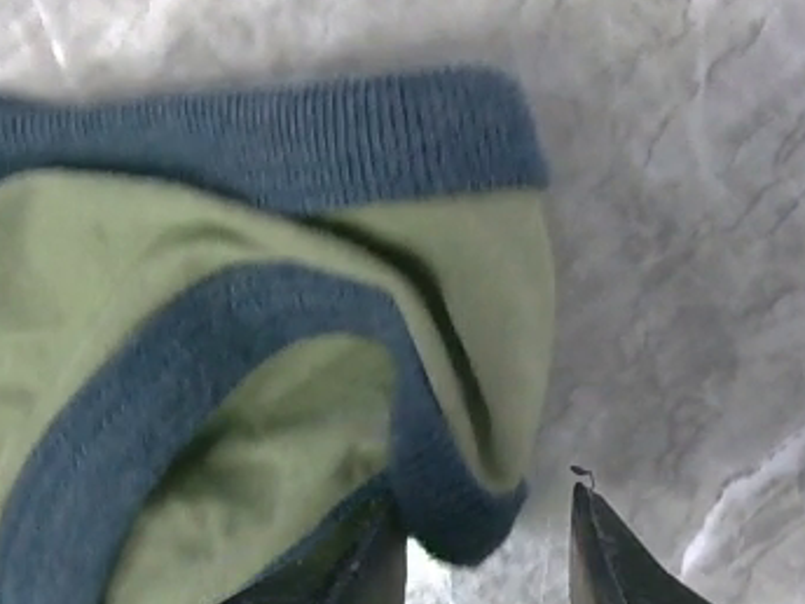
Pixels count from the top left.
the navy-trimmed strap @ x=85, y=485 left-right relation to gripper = left
